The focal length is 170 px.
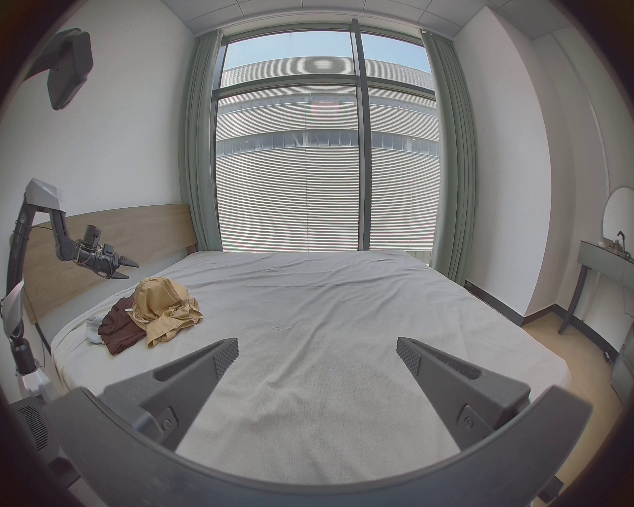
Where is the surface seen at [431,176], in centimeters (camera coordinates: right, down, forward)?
(108.1, -72.8, 133.7)

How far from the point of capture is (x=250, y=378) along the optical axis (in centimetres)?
34.6

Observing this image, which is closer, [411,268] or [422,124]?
[411,268]

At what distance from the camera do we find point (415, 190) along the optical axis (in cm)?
138.3

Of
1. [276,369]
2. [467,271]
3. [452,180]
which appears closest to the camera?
[276,369]

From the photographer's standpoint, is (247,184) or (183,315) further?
(247,184)

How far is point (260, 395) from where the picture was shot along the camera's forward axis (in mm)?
302

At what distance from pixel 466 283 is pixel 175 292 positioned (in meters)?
2.266

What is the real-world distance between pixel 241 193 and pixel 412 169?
5.277ft

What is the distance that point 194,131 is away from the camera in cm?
113.8

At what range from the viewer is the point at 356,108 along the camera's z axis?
130.9 centimetres

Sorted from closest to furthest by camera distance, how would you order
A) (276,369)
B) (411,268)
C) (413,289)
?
1. (276,369)
2. (413,289)
3. (411,268)

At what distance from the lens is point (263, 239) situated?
1604mm

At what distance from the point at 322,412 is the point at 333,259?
1.011 metres

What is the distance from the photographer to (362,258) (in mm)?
1251

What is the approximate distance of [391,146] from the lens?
129.9 centimetres

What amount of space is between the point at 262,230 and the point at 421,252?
5.100 feet

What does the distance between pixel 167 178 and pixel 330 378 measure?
1833 mm

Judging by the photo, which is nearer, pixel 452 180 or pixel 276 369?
pixel 276 369

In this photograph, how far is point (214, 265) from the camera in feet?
3.669

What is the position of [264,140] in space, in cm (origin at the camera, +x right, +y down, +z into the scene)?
(-48.2, -105.8, 138.2)

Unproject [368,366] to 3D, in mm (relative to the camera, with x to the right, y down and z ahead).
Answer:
(130, 280, 369)

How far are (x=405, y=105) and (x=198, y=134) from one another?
6.342 ft
